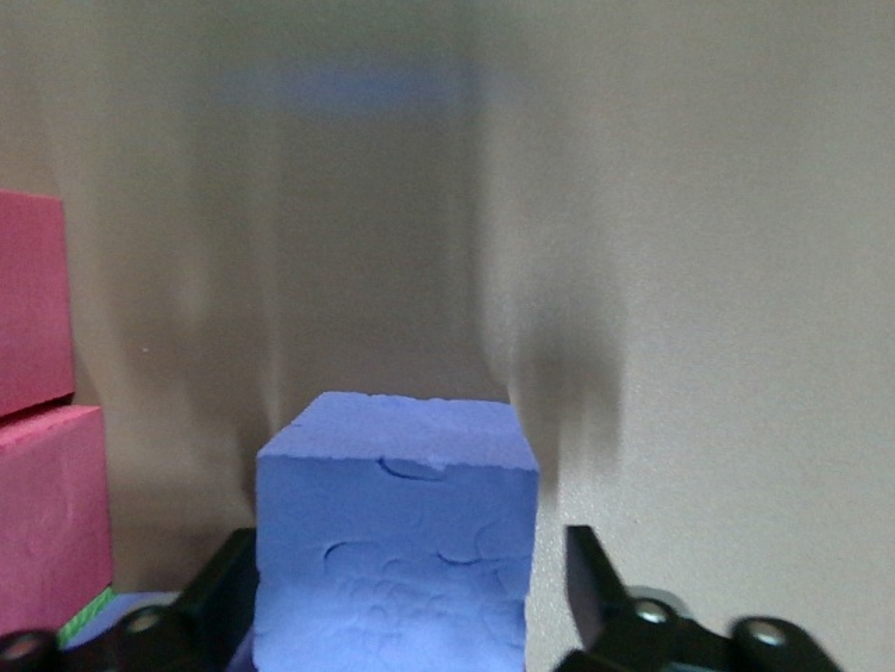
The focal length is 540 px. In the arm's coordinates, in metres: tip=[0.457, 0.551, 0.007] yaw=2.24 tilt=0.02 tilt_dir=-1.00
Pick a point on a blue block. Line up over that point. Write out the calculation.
Blue block: at (399, 532)
Spot straight below the gripper: (415, 535)
Error right in the picture ≈ 0.001 m
Error up in the picture ≈ 0.024 m
Picture right, in the arm's axes = (cos(yaw), sin(yaw)) = (cos(2.24), sin(2.24)) = (-0.620, 0.784)
Picture up, in the arm's axes = (-sin(yaw), cos(yaw)) = (-0.784, -0.620)
Move = error right × picture right + error up × picture up = 0.001 × (-0.620, 0.784) + 0.024 × (-0.784, -0.620) = (-0.019, -0.014) m
Goal = tip + move = (0.457, 0.551) + (-0.019, -0.014) = (0.438, 0.537) m
Distance to move = √((-0.019)² + (-0.014)²) = 0.024 m
Lined up before the move (within 0.02 m)? 0.024 ≥ 0.02, so no
